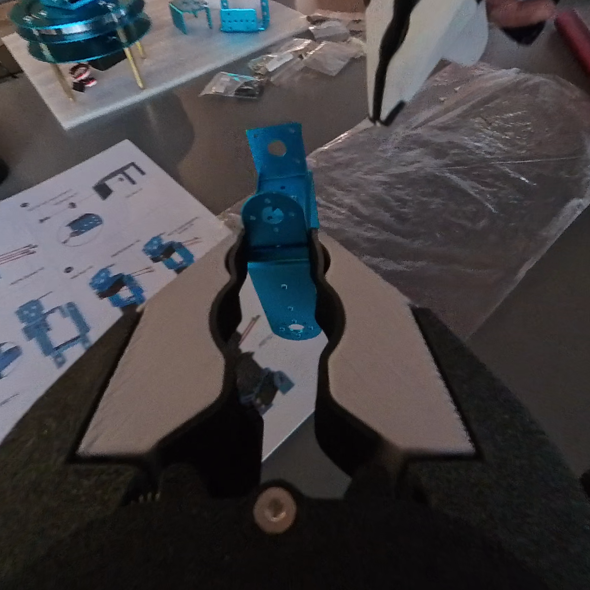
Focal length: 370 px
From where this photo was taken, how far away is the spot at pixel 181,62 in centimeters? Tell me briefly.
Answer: Estimated at 38.9 cm.
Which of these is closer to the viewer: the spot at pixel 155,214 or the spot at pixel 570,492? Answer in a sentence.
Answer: That would be the spot at pixel 570,492.
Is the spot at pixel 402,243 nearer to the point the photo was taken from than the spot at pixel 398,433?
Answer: No
